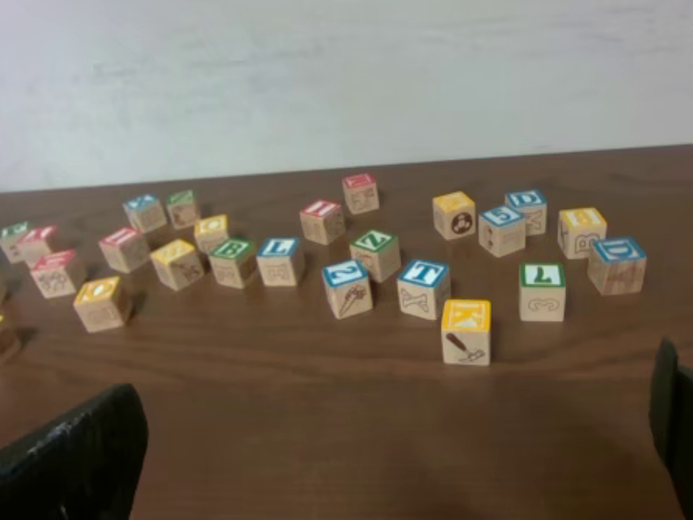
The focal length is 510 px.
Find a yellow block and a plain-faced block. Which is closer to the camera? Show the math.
Yellow block: pixel (465, 311), depth ≈ 32.5 cm
Plain-faced block: pixel (424, 278), depth ≈ 36.0 cm
Depths: 32.5 < 36.0
Closer: yellow block
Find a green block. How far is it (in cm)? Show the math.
Position in the image: (541, 273)
Edge pixels: (521, 274), (563, 274)
Size in the image = 563 − 521 = 42 px
True size ≈ 2.8 cm
Depth = focal length × true size / size in the image = 510 × 2.8 / 42 = 34.0 cm
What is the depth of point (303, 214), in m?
0.474
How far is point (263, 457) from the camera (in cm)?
28.6
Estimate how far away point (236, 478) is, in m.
0.275
